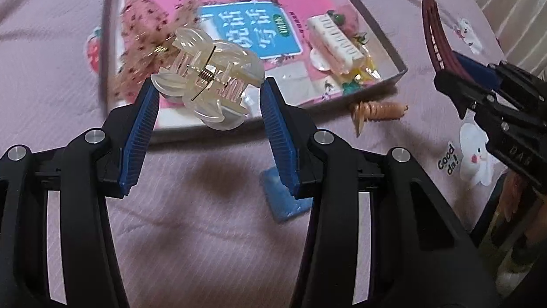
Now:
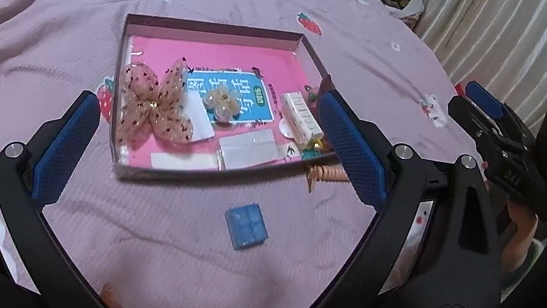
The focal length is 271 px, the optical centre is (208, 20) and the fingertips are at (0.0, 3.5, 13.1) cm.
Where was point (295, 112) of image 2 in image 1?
[327, 37]
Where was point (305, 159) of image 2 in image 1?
[348, 95]
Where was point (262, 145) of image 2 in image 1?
[295, 82]
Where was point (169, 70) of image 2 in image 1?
[181, 5]
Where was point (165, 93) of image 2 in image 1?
[174, 33]
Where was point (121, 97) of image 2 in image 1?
[117, 45]
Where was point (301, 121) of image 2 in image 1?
[336, 46]
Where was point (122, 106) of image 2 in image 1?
[120, 55]
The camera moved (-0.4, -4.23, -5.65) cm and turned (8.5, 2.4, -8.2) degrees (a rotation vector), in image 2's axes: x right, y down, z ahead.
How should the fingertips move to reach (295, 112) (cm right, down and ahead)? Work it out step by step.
In image 1: (327, 37)
Lens distortion: too large to triangulate
Estimated depth ≈ 31.2 cm
Right of the camera ≈ 10.9 cm
Down from the camera ≈ 11.5 cm
From the fingertips = (right, down, depth) - fingertips = (10.9, 11.5, 31.2) - (0.0, 3.5, 13.1) = (10.9, 8.0, 18.1) cm
Between the fingers? no
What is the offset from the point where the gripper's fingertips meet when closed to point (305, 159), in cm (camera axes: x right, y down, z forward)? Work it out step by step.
In image 1: (348, 95)
Lens distortion: large, but it has little effect on this depth
Corrected for the turn = (348, 95) rotated by (-8.5, -2.4, 8.2) degrees = (326, 158)
Shift in x = 326 - 305 = 21 px
Pixels from centre = 326 - 208 = 118 px
Depth = (focal length × move right - pixels from centre × move ahead) / shift = (271 × (-0.4) - 118 × (-5.65)) / 21 = (-108.4 - (-666.7)) / 21 = 558.3 / 21 = 26.6 cm
Right of the camera ≈ 11.2 cm
Down from the camera ≈ 15.9 cm
From the fingertips = (right, down, depth) - fingertips = (11.2, 15.9, 26.6) - (0.0, 3.5, 13.1) = (11.2, 12.4, 13.5) cm
Between the fingers? no
